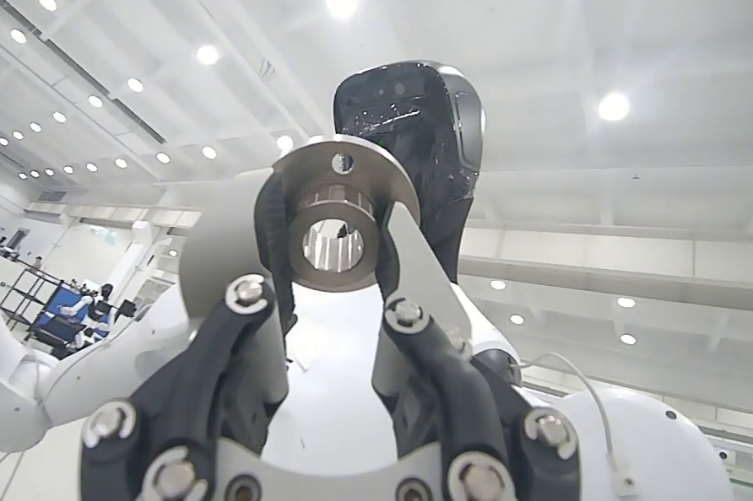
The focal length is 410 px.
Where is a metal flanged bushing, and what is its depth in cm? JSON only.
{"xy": [343, 182], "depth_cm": 13.3}
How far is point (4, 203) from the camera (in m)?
7.59
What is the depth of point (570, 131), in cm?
507.4
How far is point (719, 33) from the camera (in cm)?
369.0
